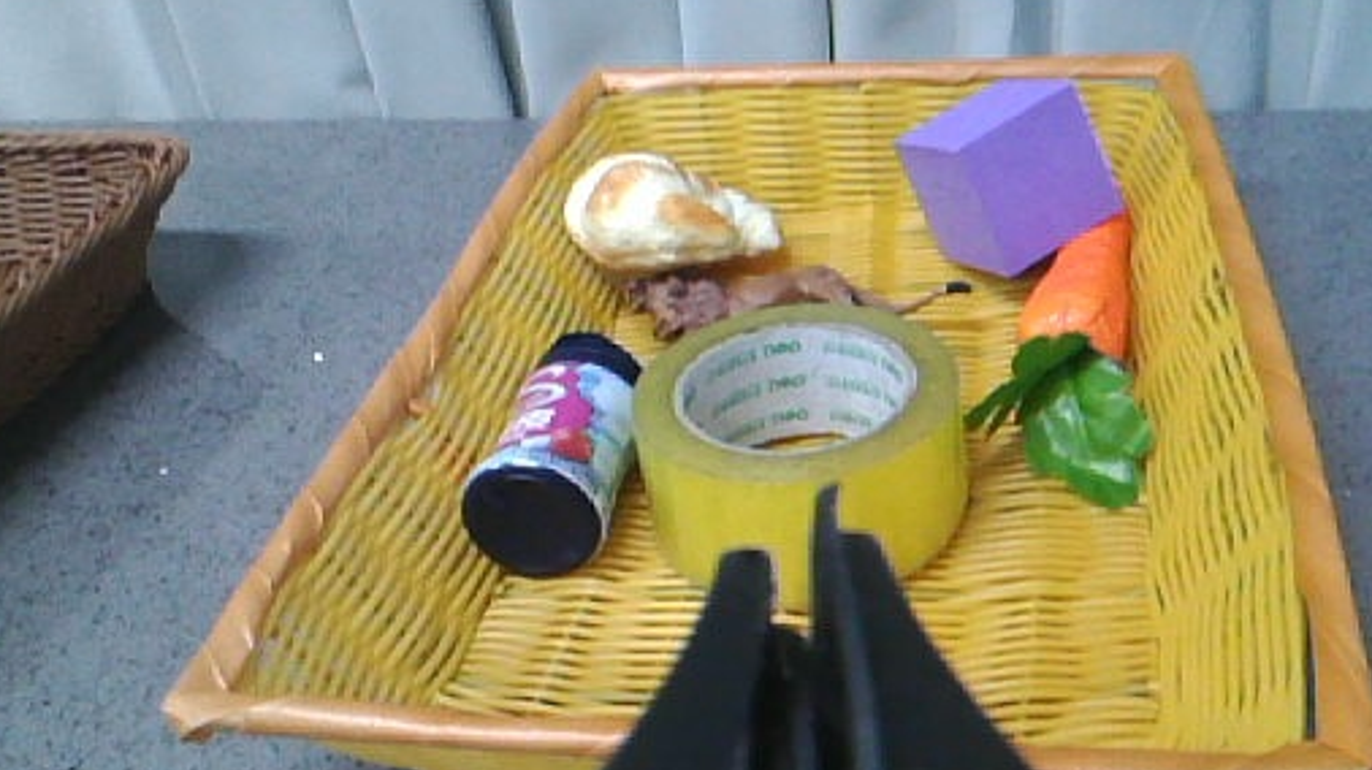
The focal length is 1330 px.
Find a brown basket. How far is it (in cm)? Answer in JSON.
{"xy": [36, 218], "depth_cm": 65.4}
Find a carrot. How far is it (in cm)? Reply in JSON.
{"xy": [1077, 296], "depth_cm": 49.8}
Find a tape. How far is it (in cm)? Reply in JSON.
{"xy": [776, 405], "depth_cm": 49.4}
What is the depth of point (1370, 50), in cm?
71.6
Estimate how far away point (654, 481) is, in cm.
42.9
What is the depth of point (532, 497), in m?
0.428
